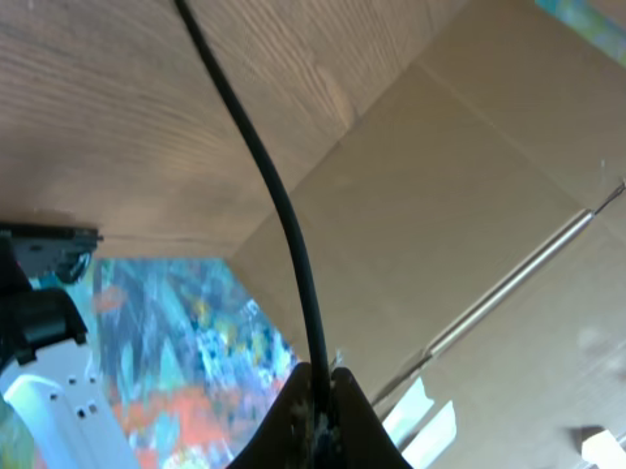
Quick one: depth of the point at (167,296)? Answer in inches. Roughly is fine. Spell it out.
Forty-two inches.

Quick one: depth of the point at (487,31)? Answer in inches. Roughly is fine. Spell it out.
Thirty-one inches.

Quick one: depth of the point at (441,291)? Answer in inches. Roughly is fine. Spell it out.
Thirty-one inches.

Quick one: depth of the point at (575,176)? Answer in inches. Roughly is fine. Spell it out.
Twenty-eight inches.

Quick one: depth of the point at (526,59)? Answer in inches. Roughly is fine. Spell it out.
Thirty inches.

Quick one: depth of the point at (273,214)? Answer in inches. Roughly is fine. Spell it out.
Thirty-seven inches.

